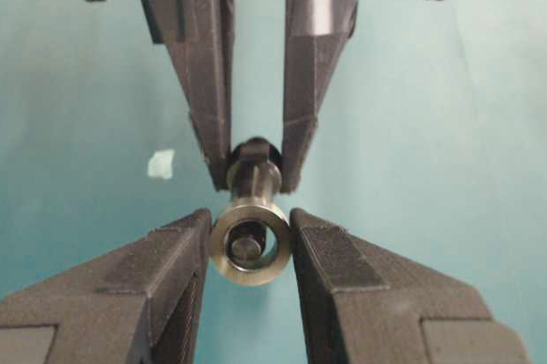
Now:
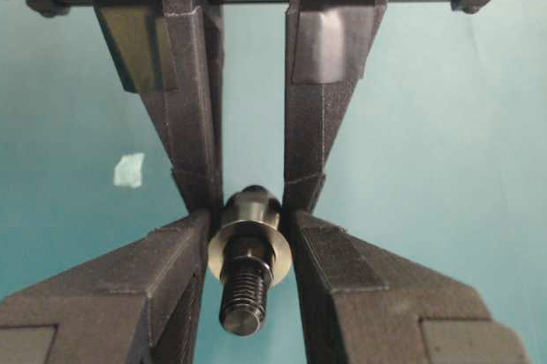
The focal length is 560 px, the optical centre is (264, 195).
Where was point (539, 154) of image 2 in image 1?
[524, 157]
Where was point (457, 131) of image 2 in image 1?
[450, 136]
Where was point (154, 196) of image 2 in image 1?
[182, 187]
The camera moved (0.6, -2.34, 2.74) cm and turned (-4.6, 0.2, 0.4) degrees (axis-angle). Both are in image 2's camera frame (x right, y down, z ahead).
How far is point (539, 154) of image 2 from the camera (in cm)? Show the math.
In image 1: (524, 157)
Lens distortion: small
Corrected for the turn = (524, 157) rotated by (4.6, -0.2, -0.4) degrees = (523, 110)
Shift in y = 110 − 154 = -44 px
Pixels from centre = 110 − 195 = -85 px
Depth = (focal length × move down − pixels from centre × move ahead) ÷ shift = (560 × (-2.34) − (-85) × 2.74) ÷ (-44) = (-1310.4 − (-232.9)) ÷ (-44) = -1077.5 ÷ (-44) = 24.5 cm
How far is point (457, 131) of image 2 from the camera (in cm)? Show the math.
In image 1: (450, 136)
Lens distortion: small
Corrected for the turn = (450, 136) rotated by (4.6, -0.2, -0.4) degrees = (449, 89)
Shift in y = 89 − 131 = -42 px
Pixels from centre = 89 − 195 = -106 px
Depth = (focal length × move down − pixels from centre × move ahead) ÷ shift = (560 × (-2.34) − (-106) × 2.74) ÷ (-42) = (-1310.4 − (-290.44)) ÷ (-42) = -1019.96 ÷ (-42) = 24.3 cm
